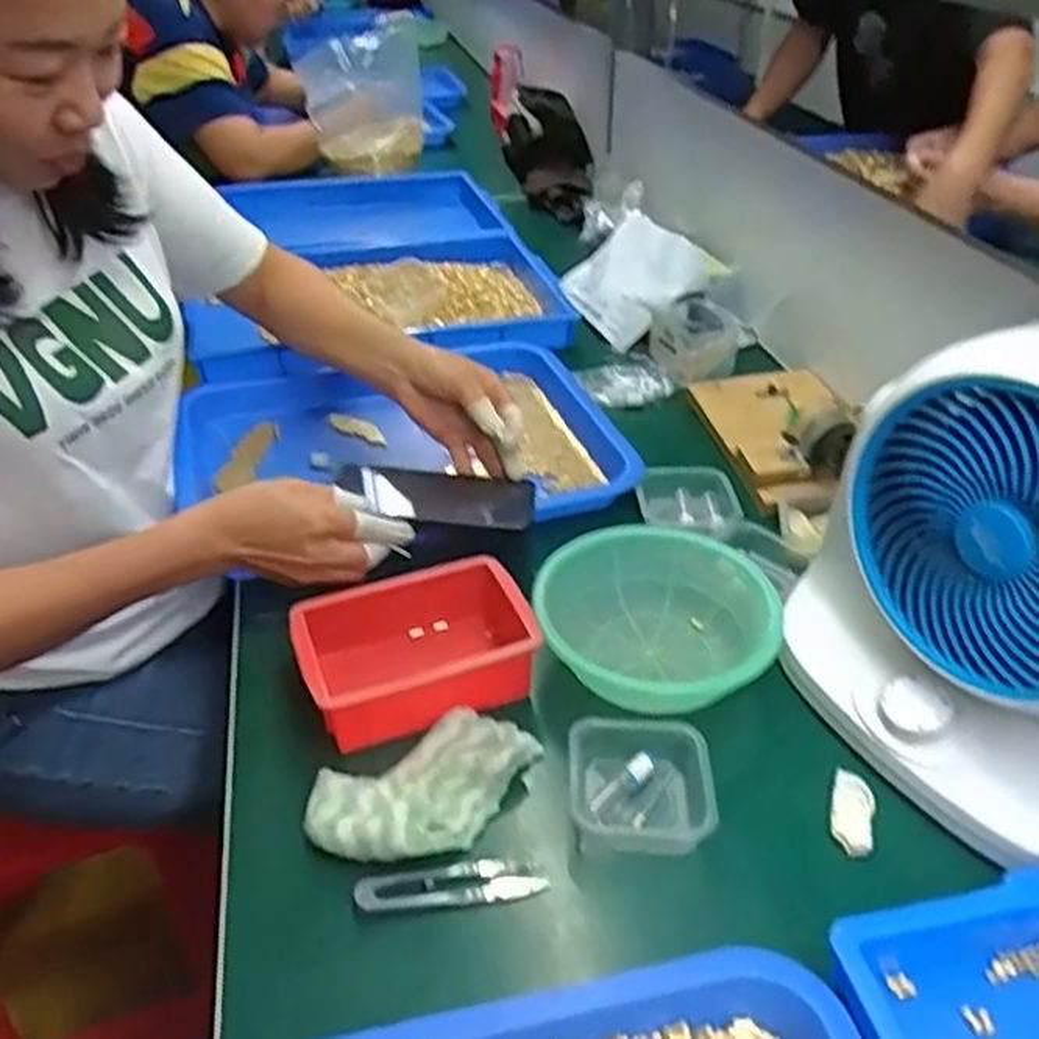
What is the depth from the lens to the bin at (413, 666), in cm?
61.2
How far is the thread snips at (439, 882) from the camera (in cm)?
49.9
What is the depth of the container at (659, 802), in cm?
53.9
